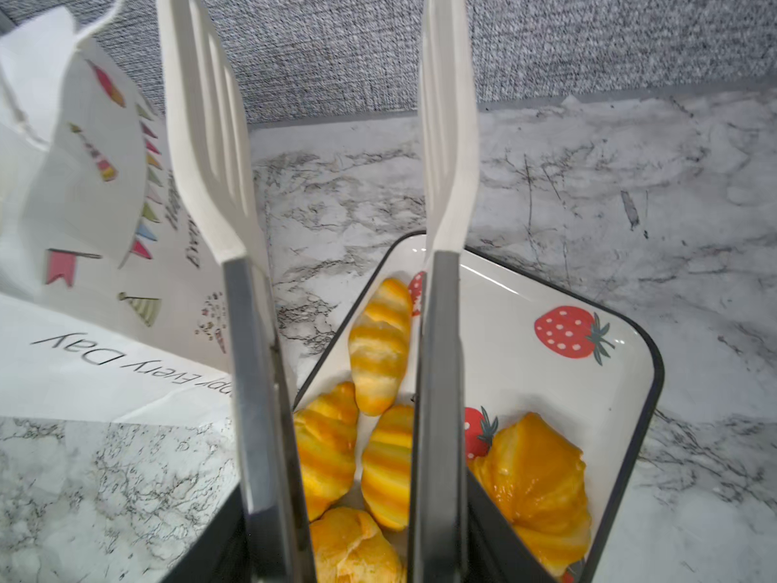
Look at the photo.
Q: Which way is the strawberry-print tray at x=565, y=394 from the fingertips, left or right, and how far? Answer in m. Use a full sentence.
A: With respect to the gripper tips, the lateral displacement of the strawberry-print tray at x=565, y=394 is 0.185m to the right.
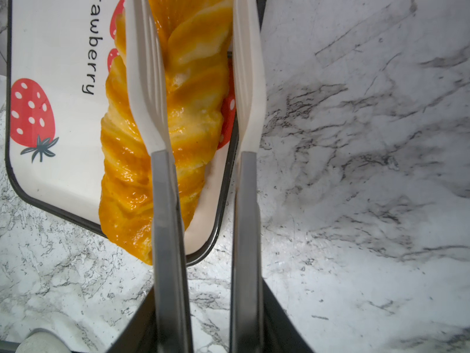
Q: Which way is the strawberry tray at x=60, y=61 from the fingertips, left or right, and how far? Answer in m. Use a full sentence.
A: With respect to the gripper tips, the lateral displacement of the strawberry tray at x=60, y=61 is 0.157m to the left.
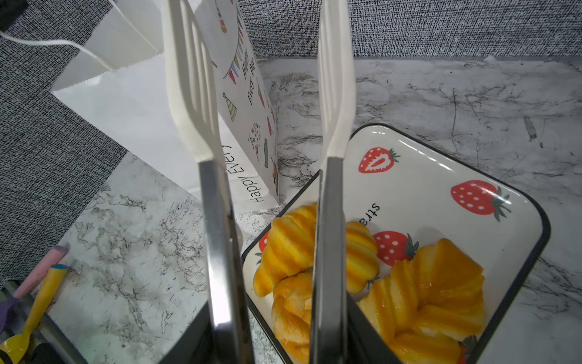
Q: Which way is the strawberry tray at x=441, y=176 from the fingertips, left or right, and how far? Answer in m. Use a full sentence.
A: With respect to the gripper tips, the lateral displacement of the strawberry tray at x=441, y=176 is 0.246m to the right.
